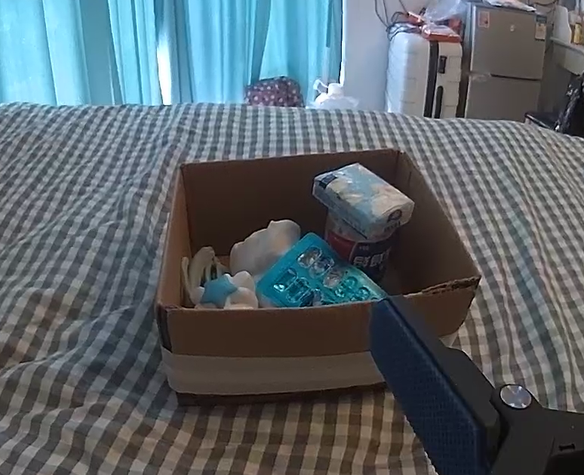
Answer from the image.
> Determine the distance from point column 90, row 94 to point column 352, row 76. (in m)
Approx. 1.342 m.
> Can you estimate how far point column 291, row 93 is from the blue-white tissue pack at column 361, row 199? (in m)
Approx. 2.021 m.
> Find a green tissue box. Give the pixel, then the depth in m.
I can't spot any green tissue box.
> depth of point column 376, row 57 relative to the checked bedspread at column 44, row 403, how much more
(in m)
Approx. 1.872 m.
